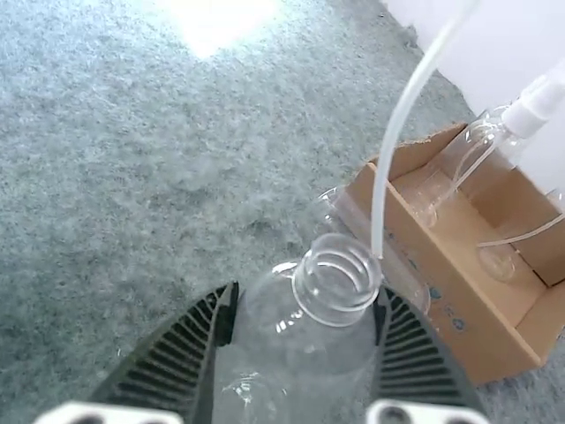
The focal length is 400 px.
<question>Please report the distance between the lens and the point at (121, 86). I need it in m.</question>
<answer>In camera coordinates, the point at (121, 86) has a depth of 0.289 meters.</answer>
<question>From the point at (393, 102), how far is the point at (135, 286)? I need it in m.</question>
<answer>The real-world distance between the point at (393, 102) and the point at (135, 286) is approximately 0.332 meters.</answer>
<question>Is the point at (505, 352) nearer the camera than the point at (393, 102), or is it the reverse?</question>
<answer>Of the two, the point at (505, 352) and the point at (393, 102), the one nearest the camera is the point at (505, 352).</answer>
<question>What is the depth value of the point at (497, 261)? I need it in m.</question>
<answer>The photo places the point at (497, 261) at a depth of 0.343 meters.</answer>
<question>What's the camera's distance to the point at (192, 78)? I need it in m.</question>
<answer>Along the camera's viewing axis, the point at (192, 78) is 0.325 meters out.</answer>
